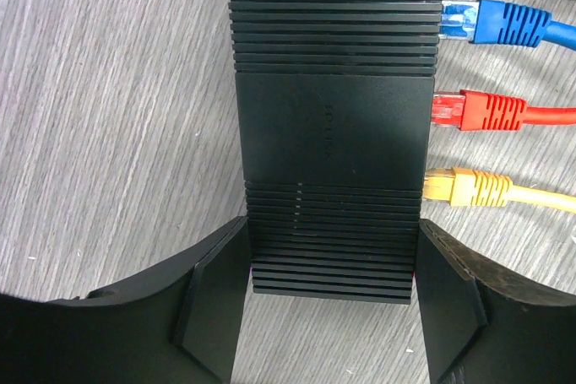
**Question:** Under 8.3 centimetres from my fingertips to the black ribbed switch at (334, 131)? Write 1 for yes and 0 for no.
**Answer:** 1

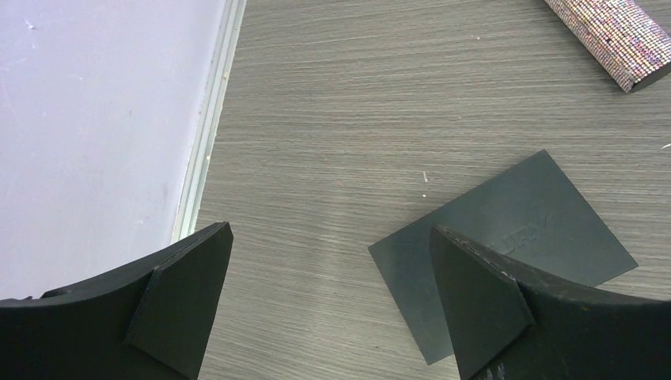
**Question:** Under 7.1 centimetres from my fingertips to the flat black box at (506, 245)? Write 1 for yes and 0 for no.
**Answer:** 0

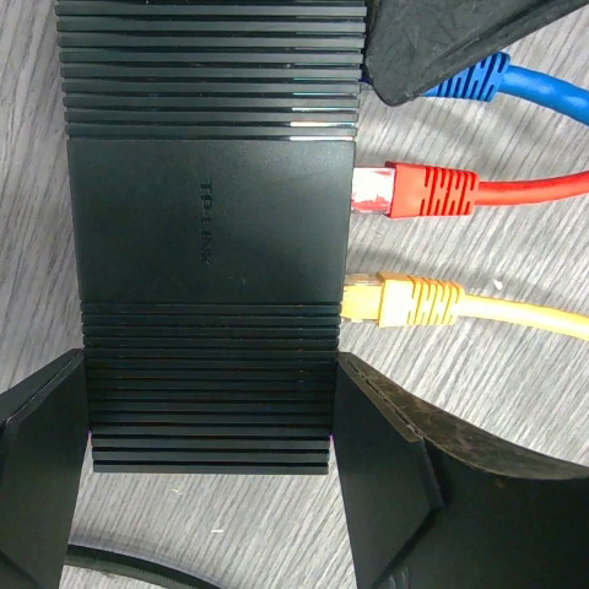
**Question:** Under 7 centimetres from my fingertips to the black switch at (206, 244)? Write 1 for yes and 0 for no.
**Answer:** 1

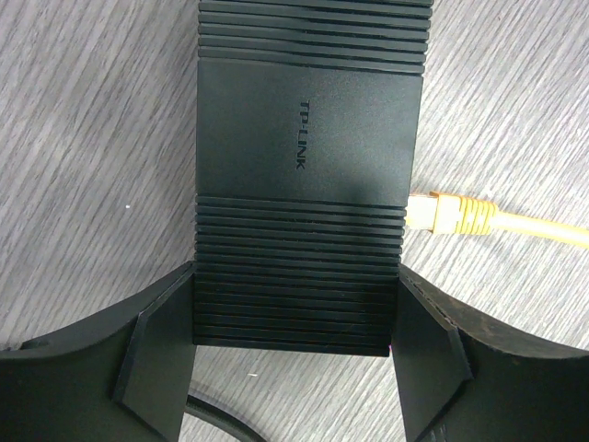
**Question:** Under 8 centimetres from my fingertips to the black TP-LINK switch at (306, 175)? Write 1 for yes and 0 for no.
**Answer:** 1

